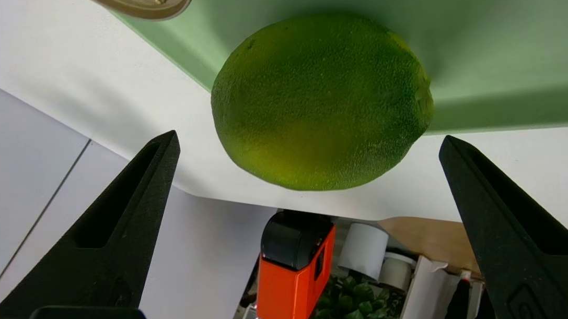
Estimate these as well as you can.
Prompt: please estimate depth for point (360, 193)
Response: 286 millimeters

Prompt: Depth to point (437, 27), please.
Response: 114 millimeters

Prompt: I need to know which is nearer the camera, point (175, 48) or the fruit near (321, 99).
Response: The fruit near (321, 99)

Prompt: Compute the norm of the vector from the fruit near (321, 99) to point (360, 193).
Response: 201 millimeters

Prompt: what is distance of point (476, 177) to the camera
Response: 93 millimeters

